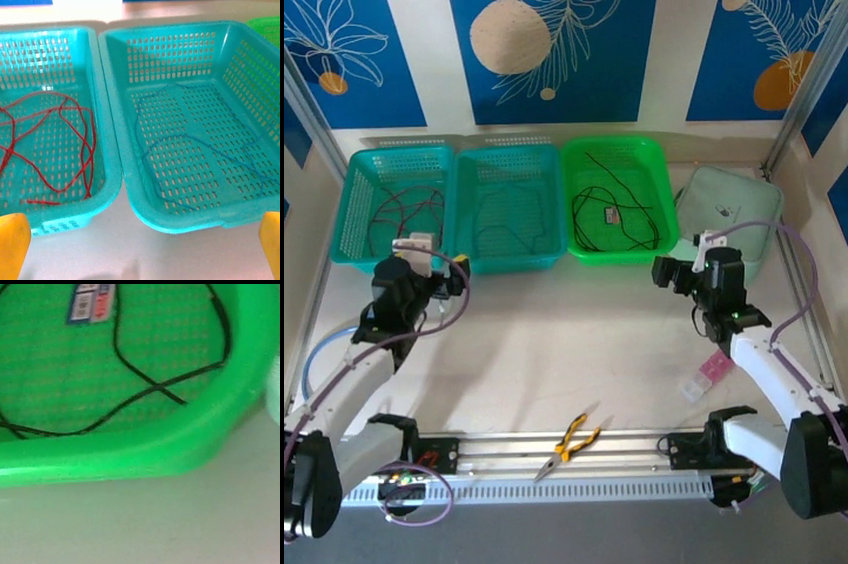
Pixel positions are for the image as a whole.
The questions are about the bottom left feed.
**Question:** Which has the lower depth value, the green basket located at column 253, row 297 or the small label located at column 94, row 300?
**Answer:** green basket

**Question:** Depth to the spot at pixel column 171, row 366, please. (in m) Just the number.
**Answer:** 0.297

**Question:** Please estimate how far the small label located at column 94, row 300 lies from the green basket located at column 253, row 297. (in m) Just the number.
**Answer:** 0.190

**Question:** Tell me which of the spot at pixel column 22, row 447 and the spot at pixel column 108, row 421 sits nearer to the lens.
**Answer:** spot at pixel column 22, row 447

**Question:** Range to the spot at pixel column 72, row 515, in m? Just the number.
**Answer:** 0.275

